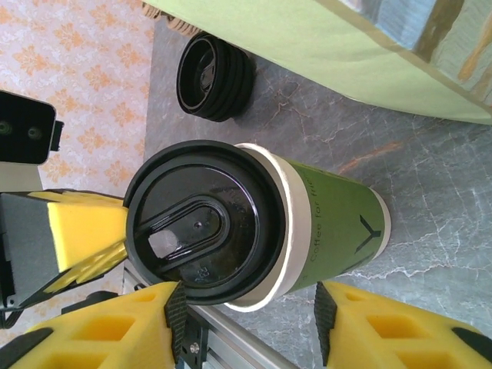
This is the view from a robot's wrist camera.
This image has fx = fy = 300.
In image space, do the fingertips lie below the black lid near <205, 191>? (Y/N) Y.
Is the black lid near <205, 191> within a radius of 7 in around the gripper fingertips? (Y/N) Y.
